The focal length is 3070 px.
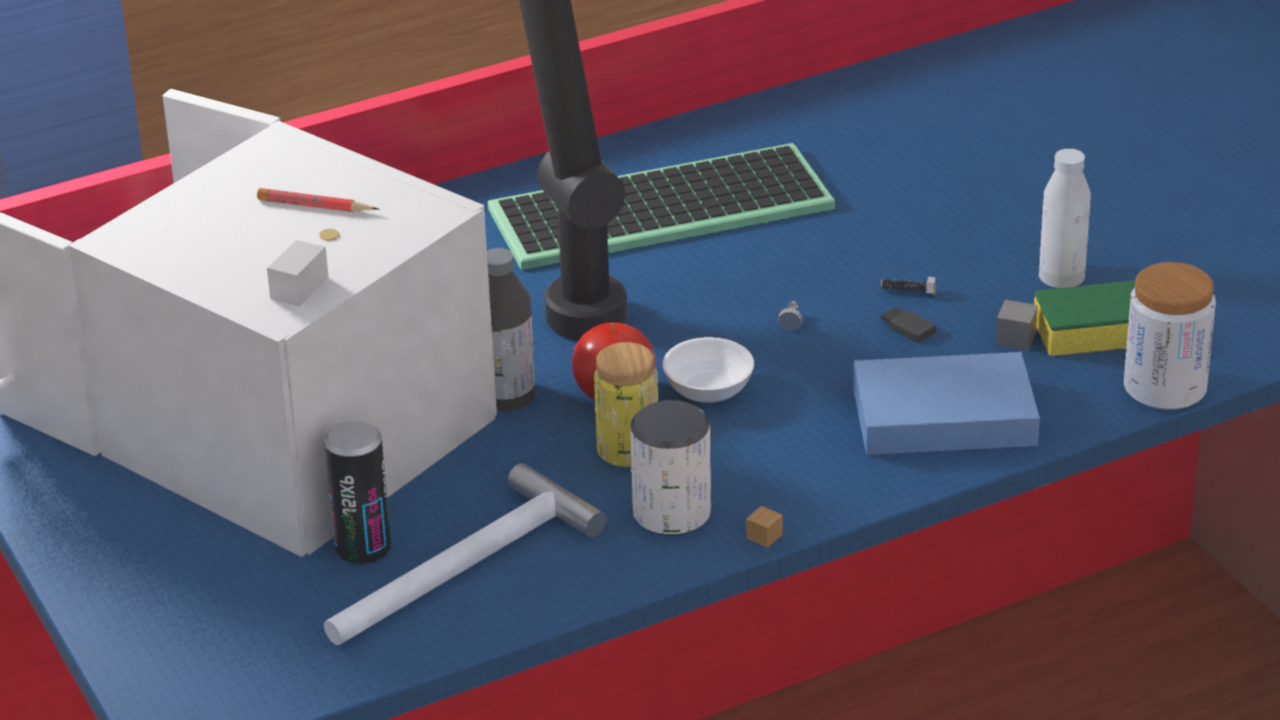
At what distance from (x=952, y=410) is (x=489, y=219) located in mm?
632

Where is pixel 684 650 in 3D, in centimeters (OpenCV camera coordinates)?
(5.8, 37.9, 399.9)

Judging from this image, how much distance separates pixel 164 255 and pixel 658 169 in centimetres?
72.9

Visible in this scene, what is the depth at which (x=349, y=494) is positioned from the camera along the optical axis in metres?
2.82

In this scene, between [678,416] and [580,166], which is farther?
[580,166]

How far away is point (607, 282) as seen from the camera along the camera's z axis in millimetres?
3162

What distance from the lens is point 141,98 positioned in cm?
547.4

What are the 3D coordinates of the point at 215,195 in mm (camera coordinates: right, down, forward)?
(-408, -158, 2950)

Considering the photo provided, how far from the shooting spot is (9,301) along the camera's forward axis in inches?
117.09

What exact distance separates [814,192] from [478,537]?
70.0cm

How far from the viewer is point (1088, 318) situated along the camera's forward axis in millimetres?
3113

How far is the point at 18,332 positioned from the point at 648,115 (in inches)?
33.50

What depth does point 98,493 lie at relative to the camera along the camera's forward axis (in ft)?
9.75

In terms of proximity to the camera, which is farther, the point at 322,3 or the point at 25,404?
the point at 322,3

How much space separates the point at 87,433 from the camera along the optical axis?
3.00m

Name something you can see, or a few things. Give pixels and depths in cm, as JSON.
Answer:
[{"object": "jar", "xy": [622, 397], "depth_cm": 293.1}, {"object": "bottle", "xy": [1065, 222], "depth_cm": 318.0}]

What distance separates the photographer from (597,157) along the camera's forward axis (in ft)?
10.08

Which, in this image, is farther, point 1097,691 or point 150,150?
point 150,150
